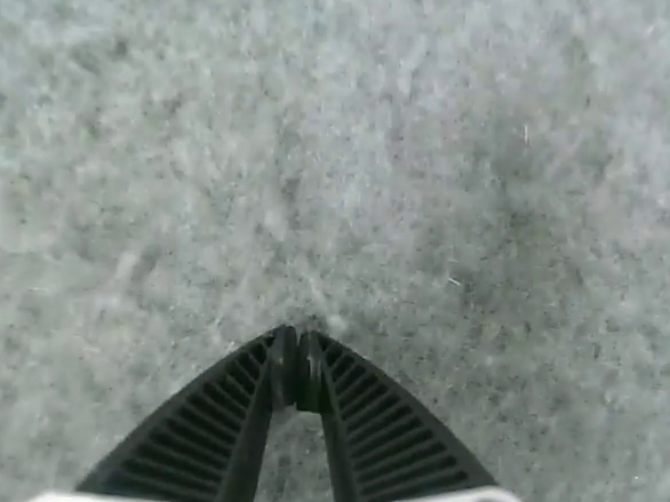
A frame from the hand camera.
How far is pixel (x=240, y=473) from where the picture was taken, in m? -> Looks like 0.089 m.
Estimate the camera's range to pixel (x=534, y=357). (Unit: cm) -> About 14.7 cm.
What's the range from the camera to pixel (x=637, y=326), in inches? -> 6.1 in or so.
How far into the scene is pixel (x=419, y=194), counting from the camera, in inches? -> It's roughly 5.5 in from the lens.
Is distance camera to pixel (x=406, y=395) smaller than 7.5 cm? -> no
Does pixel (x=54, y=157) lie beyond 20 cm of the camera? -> no
